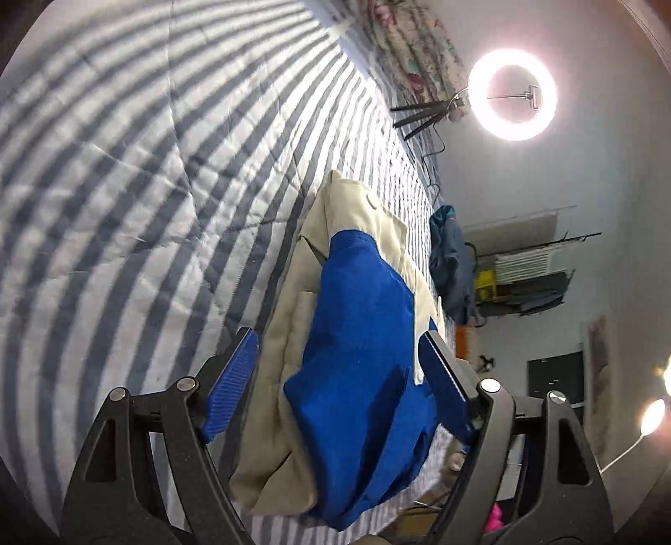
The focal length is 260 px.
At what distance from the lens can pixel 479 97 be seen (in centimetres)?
46.9

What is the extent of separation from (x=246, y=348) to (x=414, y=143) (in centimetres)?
88.4

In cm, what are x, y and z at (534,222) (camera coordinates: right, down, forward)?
(197.6, -44.1, 198.8)

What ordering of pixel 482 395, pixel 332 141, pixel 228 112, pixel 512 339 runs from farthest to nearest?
pixel 512 339 > pixel 332 141 > pixel 228 112 > pixel 482 395

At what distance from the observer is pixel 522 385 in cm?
259.9

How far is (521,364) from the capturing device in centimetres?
269.6

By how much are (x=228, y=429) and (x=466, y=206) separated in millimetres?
2411

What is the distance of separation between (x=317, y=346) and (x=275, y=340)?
0.03 meters

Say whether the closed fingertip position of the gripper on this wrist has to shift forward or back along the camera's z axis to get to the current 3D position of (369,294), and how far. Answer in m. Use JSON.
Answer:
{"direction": "forward", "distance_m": 0.033}

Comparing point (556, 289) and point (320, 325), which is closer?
point (320, 325)

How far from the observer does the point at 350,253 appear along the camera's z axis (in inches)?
6.67

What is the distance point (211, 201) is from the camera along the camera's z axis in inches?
5.19

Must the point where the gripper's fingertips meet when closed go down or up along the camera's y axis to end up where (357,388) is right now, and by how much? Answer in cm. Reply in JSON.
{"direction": "down", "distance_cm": 3.7}

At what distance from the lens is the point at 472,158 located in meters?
1.65

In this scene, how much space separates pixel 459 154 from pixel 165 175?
201.2cm

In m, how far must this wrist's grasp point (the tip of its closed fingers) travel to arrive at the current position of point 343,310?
0.02

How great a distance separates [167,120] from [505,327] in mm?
3860

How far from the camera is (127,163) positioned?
8.6 cm

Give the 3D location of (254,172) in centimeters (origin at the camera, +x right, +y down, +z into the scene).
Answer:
(-5.5, -6.4, 16.2)

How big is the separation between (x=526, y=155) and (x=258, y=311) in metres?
2.19

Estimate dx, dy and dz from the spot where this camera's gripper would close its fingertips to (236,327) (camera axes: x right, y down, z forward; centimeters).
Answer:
(-5.6, -0.1, 0.5)

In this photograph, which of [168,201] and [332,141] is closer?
[168,201]

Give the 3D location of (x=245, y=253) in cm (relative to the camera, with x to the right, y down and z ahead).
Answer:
(-5.4, -0.8, 14.9)

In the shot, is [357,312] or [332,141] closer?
[357,312]

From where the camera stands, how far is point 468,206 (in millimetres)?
2076

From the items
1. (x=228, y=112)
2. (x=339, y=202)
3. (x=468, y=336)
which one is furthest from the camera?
(x=468, y=336)

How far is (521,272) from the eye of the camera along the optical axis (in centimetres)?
204.8
